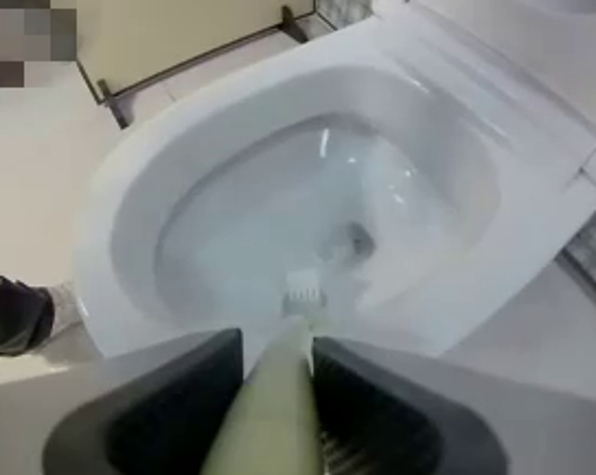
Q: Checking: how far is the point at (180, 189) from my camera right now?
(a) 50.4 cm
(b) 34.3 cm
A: (b) 34.3 cm
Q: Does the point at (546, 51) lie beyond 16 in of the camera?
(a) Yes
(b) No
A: (b) No
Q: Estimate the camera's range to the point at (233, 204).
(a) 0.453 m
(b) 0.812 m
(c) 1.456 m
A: (a) 0.453 m
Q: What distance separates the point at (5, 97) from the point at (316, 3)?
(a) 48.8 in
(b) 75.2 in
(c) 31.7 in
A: (a) 48.8 in
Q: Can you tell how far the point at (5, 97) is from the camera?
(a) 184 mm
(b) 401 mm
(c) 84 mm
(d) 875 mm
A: (d) 875 mm
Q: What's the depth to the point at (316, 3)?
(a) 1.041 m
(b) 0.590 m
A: (a) 1.041 m
